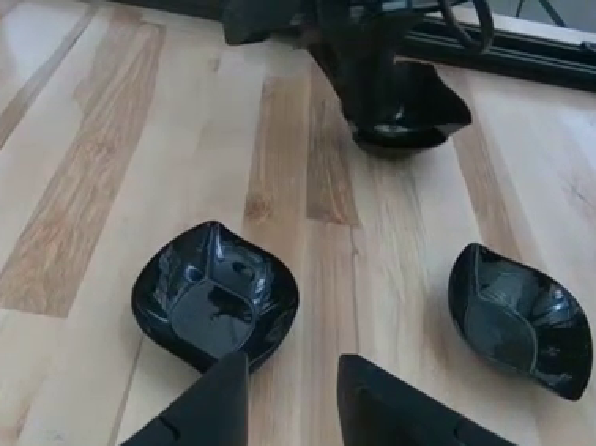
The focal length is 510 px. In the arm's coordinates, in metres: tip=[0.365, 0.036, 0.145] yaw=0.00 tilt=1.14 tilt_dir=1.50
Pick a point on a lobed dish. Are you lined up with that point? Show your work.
Lobed dish: at (216, 295)
Where the gripper would land if lowered straight down: below the image
Offset right in the image ≈ -0.008 m
Offset up in the image ≈ 0.135 m
Image right, in the arm's axes = (cos(yaw), sin(yaw)) = (cos(0.00), sin(0.00)) = (1.000, 0.000)
Image up, in the arm's axes = (-sin(yaw), cos(yaw)) = (0.000, 1.000)
Move = offset right × image right + offset up × image up = -0.008 × (1.000, 0.000) + 0.135 × (0.000, 1.000) = (-0.008, 0.135) m
New position = tip + move = (0.365, 0.036) + (-0.008, 0.135) = (0.357, 0.171) m
Distance to move = √((-0.008)² + 0.135²) = 0.135 m
Lined up (within 0.02 m)? 0.135 ≥ 0.02, so no
